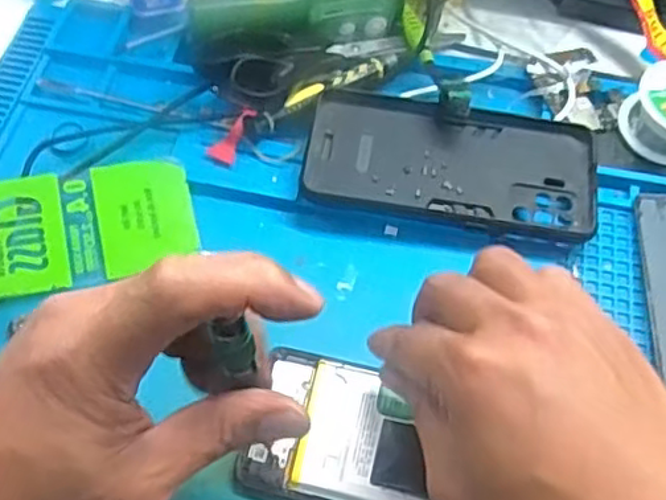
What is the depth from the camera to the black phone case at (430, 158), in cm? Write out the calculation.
Edge pixels: (306, 141), (597, 188)
Real size parallel to the image plane ≈ 16.8 cm
Size in pixels = sqrt((597 - 306)^2 + (188 - 141)^2) = 295 px
Focal length ≈ 740 px
Depth = focal length * real size / size in pixels = 740 * 16.8 / 295 = 42.1 cm
